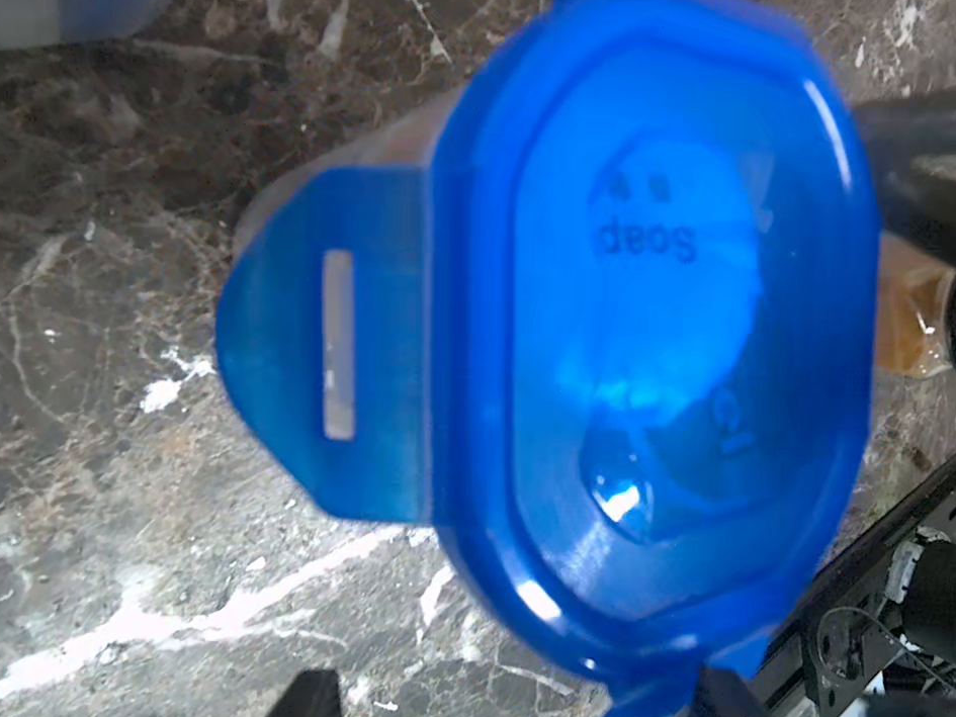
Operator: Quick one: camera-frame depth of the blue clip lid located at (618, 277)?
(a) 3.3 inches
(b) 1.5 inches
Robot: a
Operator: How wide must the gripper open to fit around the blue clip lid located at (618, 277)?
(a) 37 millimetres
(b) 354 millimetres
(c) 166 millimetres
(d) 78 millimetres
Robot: d
